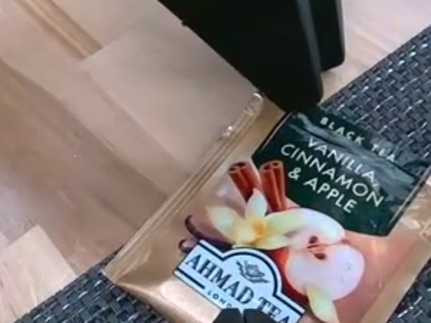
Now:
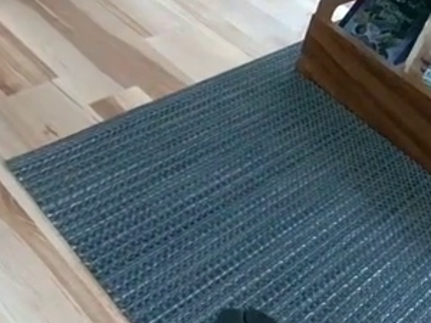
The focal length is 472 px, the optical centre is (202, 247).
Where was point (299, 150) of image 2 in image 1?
out of view
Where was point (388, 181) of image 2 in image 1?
out of view
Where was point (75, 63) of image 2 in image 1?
out of view
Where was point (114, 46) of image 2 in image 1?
[6, 99]
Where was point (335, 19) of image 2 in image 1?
out of view
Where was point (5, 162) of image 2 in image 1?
out of view
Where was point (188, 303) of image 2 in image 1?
out of view
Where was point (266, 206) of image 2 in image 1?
out of view
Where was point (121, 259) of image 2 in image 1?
out of view
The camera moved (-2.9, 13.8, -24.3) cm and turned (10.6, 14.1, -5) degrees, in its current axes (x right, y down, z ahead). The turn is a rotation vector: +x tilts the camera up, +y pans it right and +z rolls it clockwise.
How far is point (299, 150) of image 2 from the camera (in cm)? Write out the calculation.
Same point in image 1: out of view, so can't triangulate
Estimated depth ≈ 34.8 cm
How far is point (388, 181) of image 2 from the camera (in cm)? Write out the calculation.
Same point in image 1: out of view, so can't triangulate
Estimated depth ≈ 34.2 cm
